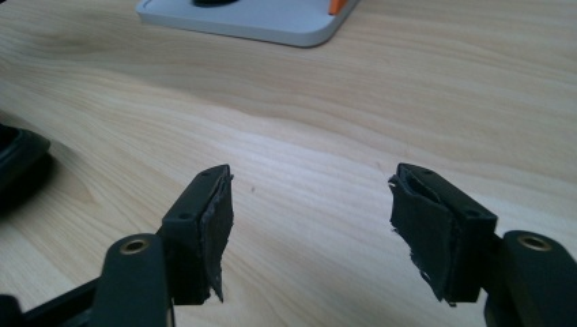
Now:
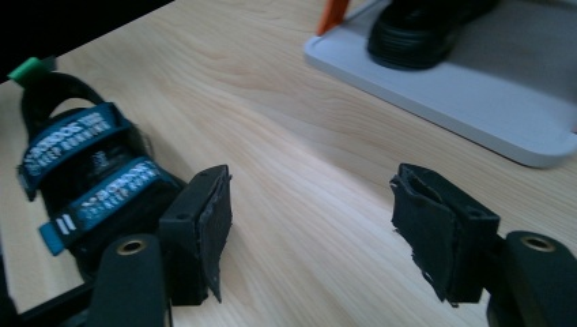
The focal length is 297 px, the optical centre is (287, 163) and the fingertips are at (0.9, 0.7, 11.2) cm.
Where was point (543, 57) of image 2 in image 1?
out of view
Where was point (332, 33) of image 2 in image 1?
out of view
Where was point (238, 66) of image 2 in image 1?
[80, 38]
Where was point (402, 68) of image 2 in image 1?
[217, 5]
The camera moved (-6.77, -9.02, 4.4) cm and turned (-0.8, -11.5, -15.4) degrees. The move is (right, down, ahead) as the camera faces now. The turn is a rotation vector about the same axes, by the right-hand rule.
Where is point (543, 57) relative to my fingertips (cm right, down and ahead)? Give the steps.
In image 1: out of view, so can't triangulate
Depth by eye ≈ 24.4 cm
Right of the camera ≈ 21.2 cm
Down from the camera ≈ -8.7 cm
From the fingertips = (right, down, depth) - fingertips = (21.2, -8.7, 24.4) - (0.9, 0.7, 11.2) = (20.3, -9.4, 13.2) cm
Is that point where the fingertips would close? no
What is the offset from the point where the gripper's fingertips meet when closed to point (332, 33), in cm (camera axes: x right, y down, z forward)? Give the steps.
In image 1: out of view, so can't triangulate
Depth by eye ≈ 32.1 cm
Right of the camera = (x - centre x) × depth / focal length = (332 - 287) × 32.1 / 297 = 4.9 cm
Down from the camera = (y - centre y) × depth / focal length = (33 - 163) × 32.1 / 297 = -14.1 cm
From the fingertips = (right, down, depth) - fingertips = (4.9, -14.1, 32.1) - (0.9, 0.7, 11.2) = (4.0, -14.8, 20.9) cm
Is that point where the fingertips would close? no
